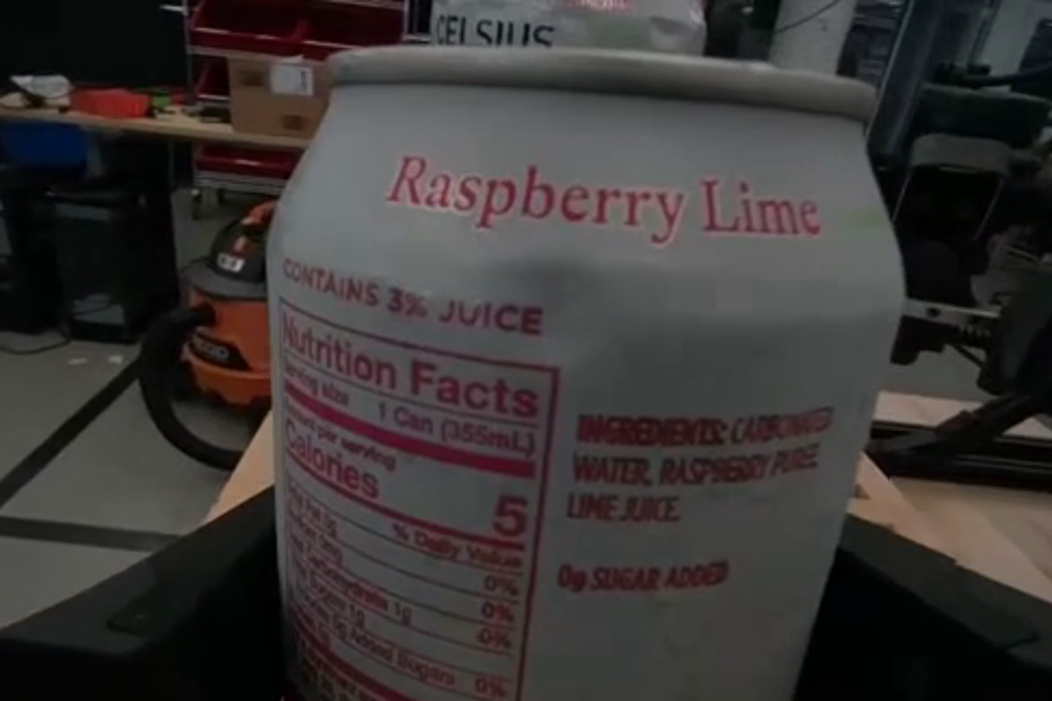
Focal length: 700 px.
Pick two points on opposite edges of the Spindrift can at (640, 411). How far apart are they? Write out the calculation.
Physical size ≈ 5.6 cm
Edges: (273, 411), (871, 411)
Size in pixels = 871 - 273 = 598 px
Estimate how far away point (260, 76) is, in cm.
227.3
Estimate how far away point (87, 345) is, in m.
2.495
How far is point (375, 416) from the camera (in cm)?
5.8
